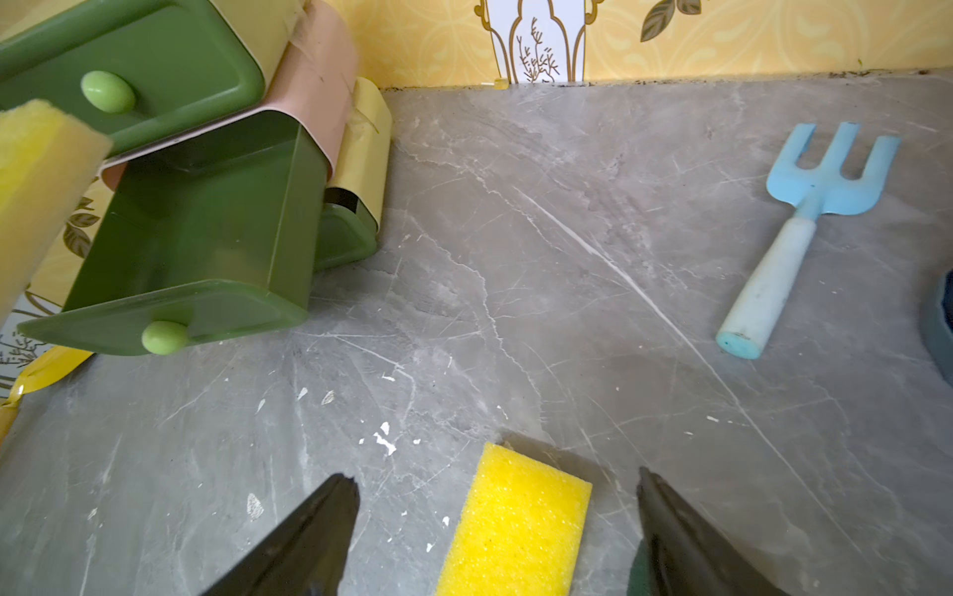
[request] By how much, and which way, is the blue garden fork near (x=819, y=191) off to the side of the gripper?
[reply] Right: 23.6 centimetres.
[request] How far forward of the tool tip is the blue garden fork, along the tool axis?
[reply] 18.6 centimetres.
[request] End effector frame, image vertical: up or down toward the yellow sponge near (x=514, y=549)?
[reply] Down.
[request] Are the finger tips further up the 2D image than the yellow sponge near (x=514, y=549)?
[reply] Yes.
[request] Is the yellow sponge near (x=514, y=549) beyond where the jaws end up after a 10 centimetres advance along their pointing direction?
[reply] No.
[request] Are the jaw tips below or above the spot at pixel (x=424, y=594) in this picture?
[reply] Above.
